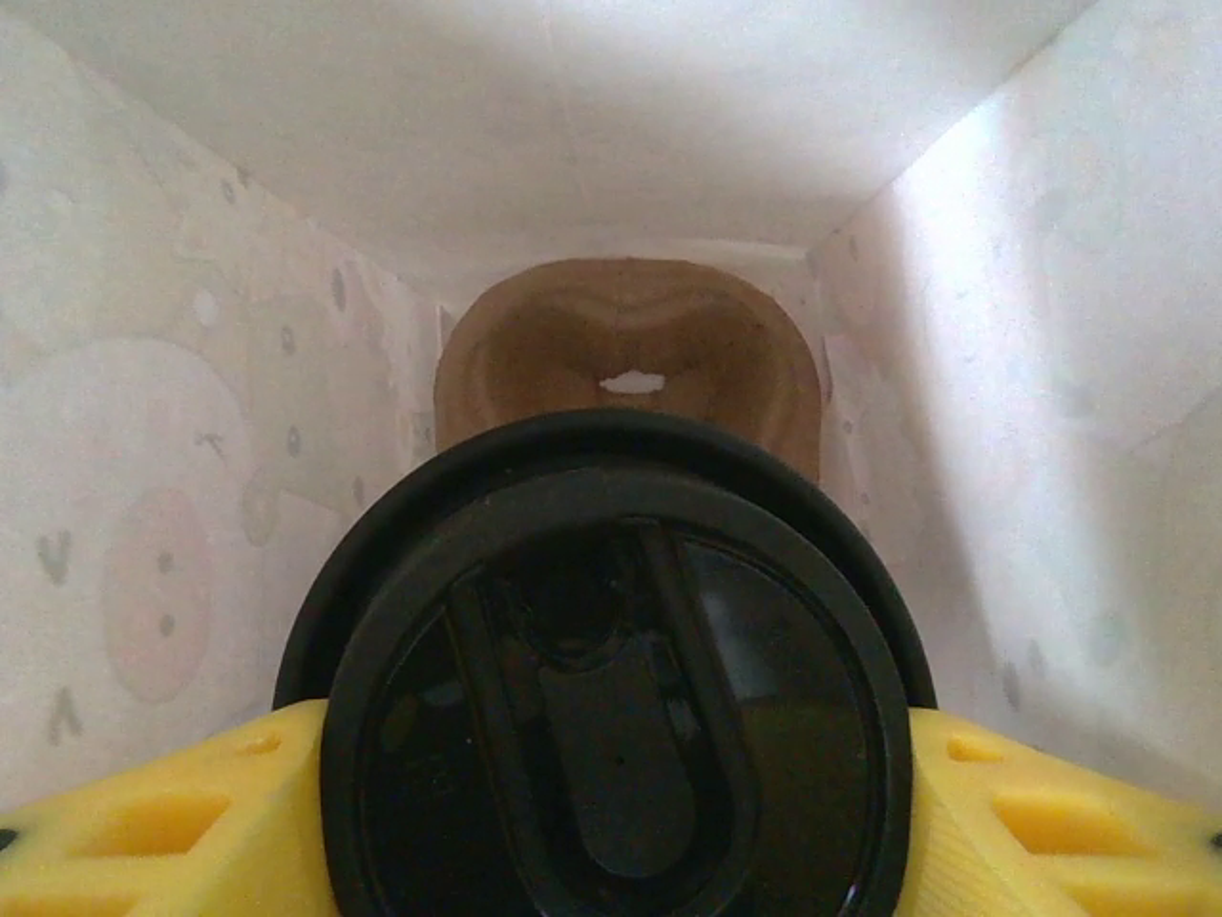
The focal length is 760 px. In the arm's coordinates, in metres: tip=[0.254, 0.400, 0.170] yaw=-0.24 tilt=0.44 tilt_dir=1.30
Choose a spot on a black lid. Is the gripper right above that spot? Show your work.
Black lid: pixel (617, 698)
Spot straight below the gripper: (614, 750)
Error right in the picture ≈ 0.001 m
Error up in the picture ≈ 0.008 m
Picture right, in the arm's axes = (cos(yaw), sin(yaw)) = (cos(-0.24), sin(-0.24)) = (0.971, -0.238)
Picture up, in the arm's axes = (-sin(yaw), cos(yaw)) = (0.238, 0.971)
Move = error right * picture right + error up * picture up = 0.001 * (0.971, -0.238) + 0.008 * (0.238, 0.971) = (0.003, 0.008) m
Goal = tip + move = (0.254, 0.400) + (0.003, 0.008) = (0.257, 0.408) m
Distance to move = sqrt(0.003^2 + 0.008^2) = 0.009 m
Lined up (within 0.02 m)? 0.009 < 0.02, so yes
